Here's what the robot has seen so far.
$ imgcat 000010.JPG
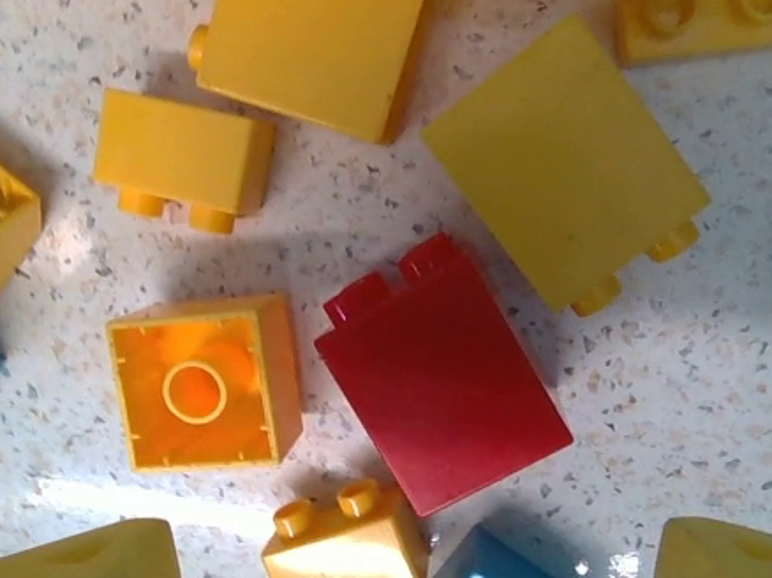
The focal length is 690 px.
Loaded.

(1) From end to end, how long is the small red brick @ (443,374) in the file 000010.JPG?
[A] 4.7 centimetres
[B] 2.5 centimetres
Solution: [A]
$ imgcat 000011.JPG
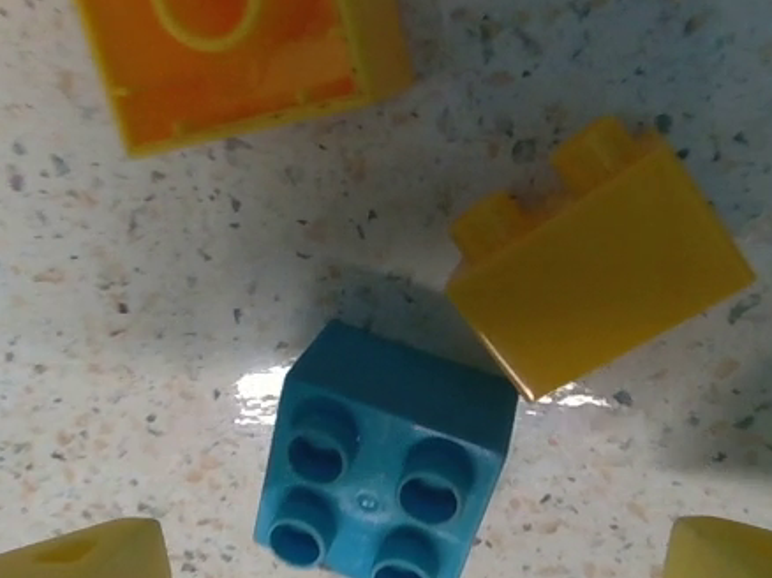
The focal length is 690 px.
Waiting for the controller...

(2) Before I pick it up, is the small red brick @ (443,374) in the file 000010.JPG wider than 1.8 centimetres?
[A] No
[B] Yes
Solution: [B]
